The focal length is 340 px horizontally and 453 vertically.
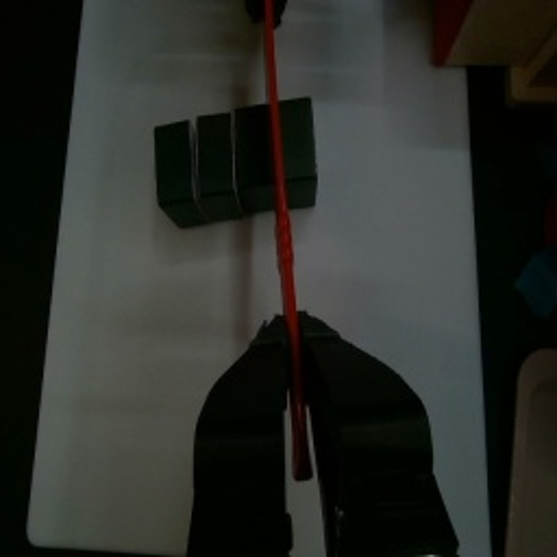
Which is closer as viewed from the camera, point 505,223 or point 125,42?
point 505,223

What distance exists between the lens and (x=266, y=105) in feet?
0.60

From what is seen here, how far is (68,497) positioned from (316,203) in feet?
0.66

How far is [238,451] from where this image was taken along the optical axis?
0.233 ft

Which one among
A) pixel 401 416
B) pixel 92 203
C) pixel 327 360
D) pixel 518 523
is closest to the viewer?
pixel 401 416

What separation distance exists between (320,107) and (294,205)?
56mm

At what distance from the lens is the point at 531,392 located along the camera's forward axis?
0.20 meters

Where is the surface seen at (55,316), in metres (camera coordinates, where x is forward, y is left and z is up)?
(0.217, 0.145, -0.018)

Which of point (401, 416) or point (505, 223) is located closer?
point (401, 416)

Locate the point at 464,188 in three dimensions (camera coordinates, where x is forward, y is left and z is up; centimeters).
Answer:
(21.2, -11.5, 4.3)

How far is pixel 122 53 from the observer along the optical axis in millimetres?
236

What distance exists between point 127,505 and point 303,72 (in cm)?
23.2

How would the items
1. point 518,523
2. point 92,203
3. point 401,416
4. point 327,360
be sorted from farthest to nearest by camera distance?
1. point 92,203
2. point 518,523
3. point 327,360
4. point 401,416

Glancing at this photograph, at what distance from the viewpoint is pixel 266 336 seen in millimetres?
114

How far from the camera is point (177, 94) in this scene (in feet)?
0.76

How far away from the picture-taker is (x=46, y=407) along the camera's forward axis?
210mm

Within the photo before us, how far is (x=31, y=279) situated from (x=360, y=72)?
0.785ft

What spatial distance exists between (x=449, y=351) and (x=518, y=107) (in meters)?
0.13

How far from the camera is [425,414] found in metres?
0.07

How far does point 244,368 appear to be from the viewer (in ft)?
0.31

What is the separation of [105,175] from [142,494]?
155 millimetres

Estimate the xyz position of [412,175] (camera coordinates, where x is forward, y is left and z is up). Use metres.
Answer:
(0.215, -0.083, 0.050)

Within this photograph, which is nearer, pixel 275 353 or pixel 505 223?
pixel 275 353
